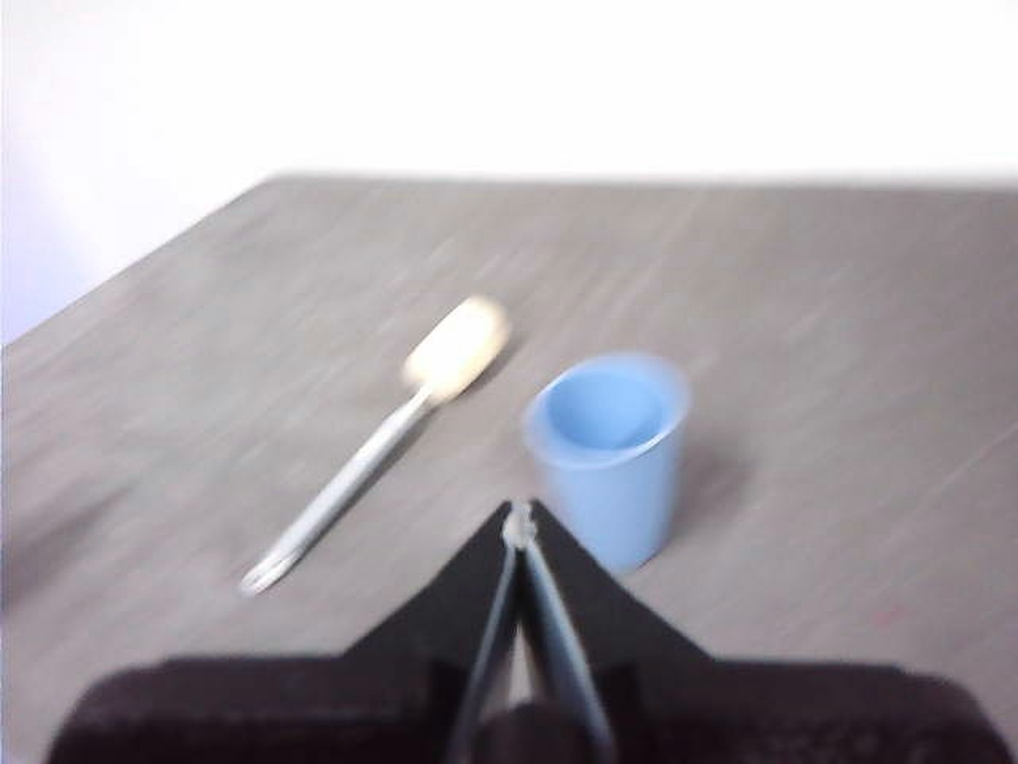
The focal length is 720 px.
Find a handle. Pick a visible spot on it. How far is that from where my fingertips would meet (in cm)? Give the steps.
Where the fingertips would meet: pixel (521, 518), depth ≈ 13.4 cm
Handle: pixel (330, 502), depth ≈ 51.0 cm
Ahead = object depth - fingertip depth = 51.0 - 13.4 = 37.6 cm
Right of the fingertips ≈ -13.6 cm
Down from the fingertips ≈ 6.1 cm
Distance = √(ahead² + right² + down²) = √(37.6² + (-13.6)² + 6.1²) = 40.4 cm
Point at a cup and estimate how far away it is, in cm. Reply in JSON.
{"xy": [602, 430], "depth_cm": 44.0}
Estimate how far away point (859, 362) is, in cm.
54.2
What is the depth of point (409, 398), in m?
0.60
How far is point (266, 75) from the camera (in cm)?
98.0
